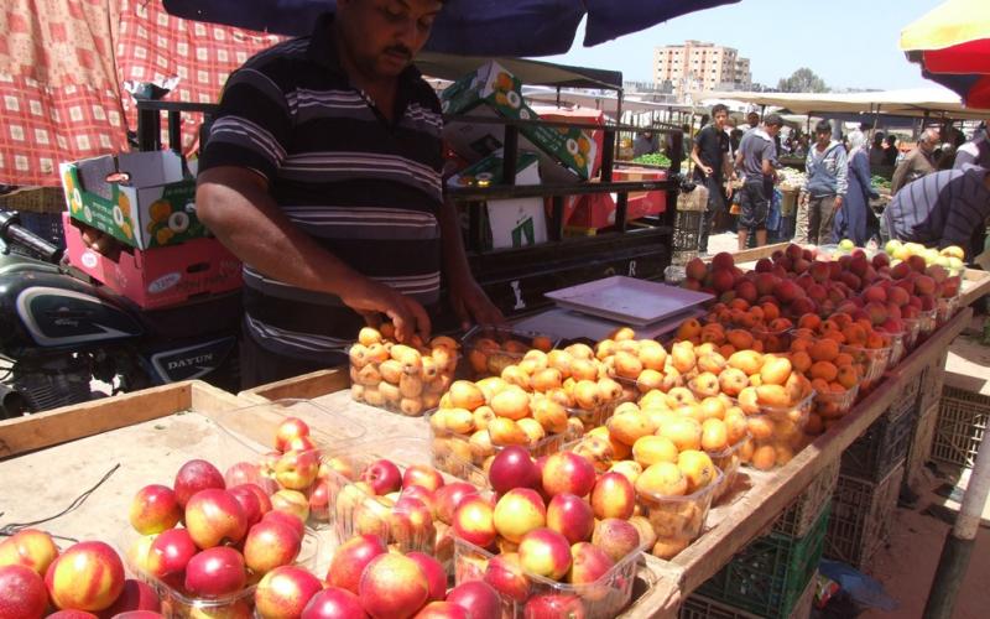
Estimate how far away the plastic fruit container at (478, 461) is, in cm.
173.3
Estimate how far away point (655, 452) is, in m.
1.686
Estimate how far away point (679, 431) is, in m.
1.745
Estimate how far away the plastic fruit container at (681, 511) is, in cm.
153.6
